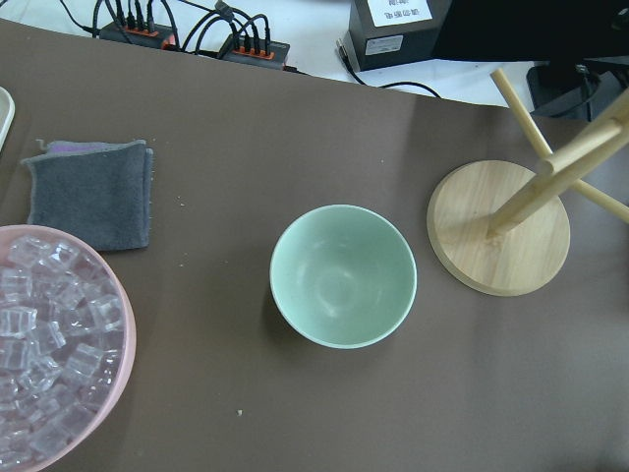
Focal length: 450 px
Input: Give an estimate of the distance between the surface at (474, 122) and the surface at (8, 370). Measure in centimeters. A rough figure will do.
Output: Roughly 54 centimetres.
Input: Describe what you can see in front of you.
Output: A brown tabletop holds a pale green bowl, a pink container of clear cubes, a folded grey cloth and a wooden stand with pegs, with black cables and boxes beyond the far edge.
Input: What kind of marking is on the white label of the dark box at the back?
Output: Dark printed characters
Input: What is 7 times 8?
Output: 56
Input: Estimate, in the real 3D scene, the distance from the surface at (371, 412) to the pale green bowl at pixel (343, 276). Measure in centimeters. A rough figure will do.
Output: ~13 centimetres
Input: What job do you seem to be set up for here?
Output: It looks like a tabletop task, perhaps moving clear cubes into an empty bowl, though nothing is being moved yet.
